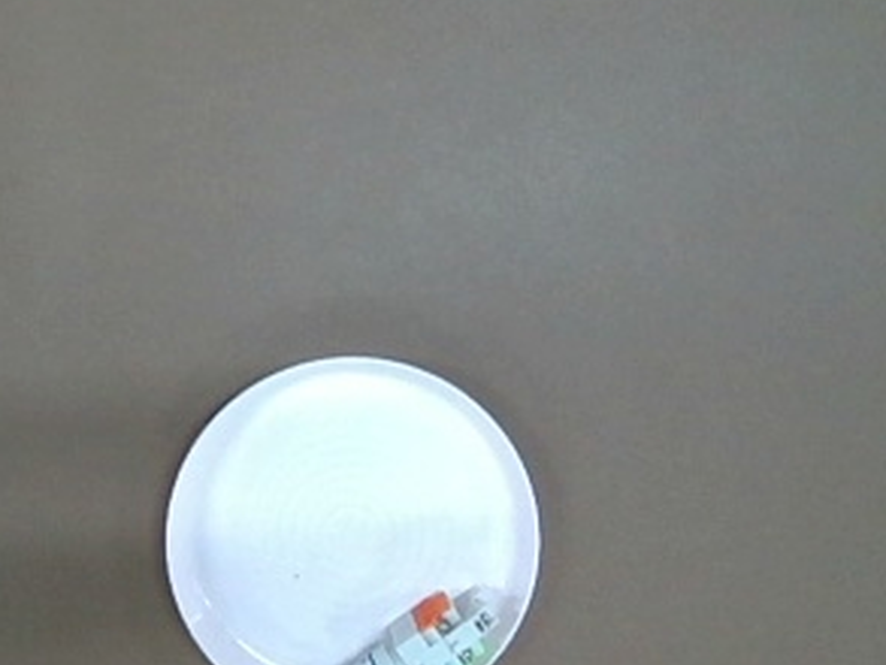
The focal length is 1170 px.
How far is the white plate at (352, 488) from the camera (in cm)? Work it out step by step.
Physical span ≈ 18.3 cm
Edges: (167, 541), (536, 541)
Apparent span = 536 − 167 = 369 px
Distance from the camera = focal length × physical span / apparent span = 1170 × 18.3 / 369 = 58.0 cm
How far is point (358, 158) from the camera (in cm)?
58.4
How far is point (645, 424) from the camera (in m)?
0.588
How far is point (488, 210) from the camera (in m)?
0.584
